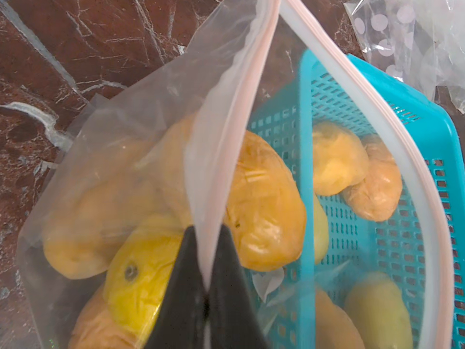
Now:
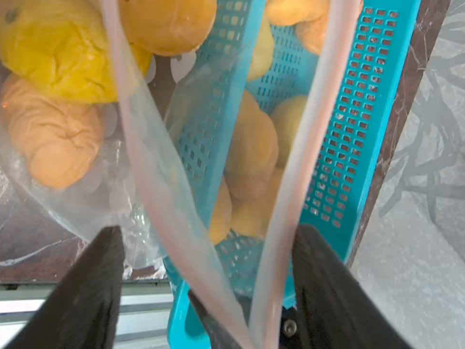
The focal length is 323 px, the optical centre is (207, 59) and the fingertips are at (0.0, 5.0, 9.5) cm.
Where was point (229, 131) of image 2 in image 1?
[312, 343]
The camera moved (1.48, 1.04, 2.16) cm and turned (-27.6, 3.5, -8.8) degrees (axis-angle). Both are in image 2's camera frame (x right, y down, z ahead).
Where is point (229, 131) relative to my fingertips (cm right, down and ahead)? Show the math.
Match in image 1: (312, 343)
Lens distortion: small, but non-square pixels can throw off triangulation
Depth by eye ≈ 21.9 cm
Right of the camera ≈ 1.5 cm
Down from the camera ≈ 4.5 cm
From the fingertips = (right, down, depth) - fingertips = (1.5, 4.5, 21.9) - (0.0, 5.0, 9.5) = (1.5, -0.5, 12.4) cm
Is that point where the fingertips would close? no
